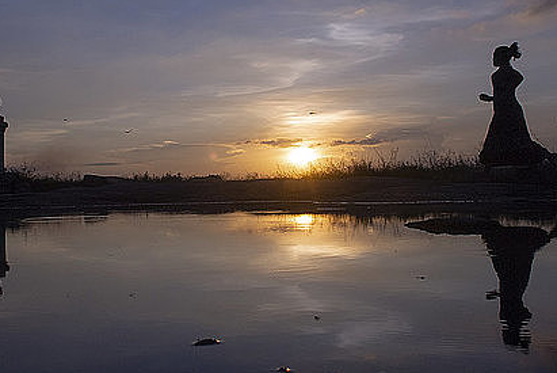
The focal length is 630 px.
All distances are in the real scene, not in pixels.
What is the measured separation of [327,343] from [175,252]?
332 centimetres

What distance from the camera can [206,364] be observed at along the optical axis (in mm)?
2436

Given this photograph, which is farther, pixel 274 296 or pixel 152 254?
pixel 152 254

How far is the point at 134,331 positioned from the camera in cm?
295

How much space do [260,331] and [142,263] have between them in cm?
251

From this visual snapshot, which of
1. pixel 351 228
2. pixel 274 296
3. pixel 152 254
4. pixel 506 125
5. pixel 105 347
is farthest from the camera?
pixel 506 125

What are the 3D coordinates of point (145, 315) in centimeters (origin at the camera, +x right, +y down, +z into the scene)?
(-70, 67, 329)

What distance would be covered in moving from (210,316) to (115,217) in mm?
8102

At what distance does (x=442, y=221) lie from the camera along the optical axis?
845 centimetres

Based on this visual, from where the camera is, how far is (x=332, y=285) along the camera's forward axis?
4.10 m

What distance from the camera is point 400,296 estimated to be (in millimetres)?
3717

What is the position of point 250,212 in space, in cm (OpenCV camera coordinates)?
(-55, 50, 1218)

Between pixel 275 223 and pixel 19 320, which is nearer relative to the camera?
pixel 19 320

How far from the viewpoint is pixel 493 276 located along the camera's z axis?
4316mm

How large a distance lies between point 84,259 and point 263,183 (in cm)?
1485

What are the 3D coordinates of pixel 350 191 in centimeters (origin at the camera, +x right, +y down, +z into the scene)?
(201, 15, 1779)

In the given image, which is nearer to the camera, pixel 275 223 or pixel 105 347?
pixel 105 347

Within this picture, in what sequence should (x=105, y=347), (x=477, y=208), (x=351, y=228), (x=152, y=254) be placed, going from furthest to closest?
(x=477, y=208), (x=351, y=228), (x=152, y=254), (x=105, y=347)

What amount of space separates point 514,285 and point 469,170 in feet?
57.2

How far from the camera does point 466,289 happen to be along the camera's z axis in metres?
3.87

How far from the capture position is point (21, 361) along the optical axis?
2486 millimetres

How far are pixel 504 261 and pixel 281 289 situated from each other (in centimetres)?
200

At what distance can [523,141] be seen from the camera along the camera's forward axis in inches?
652
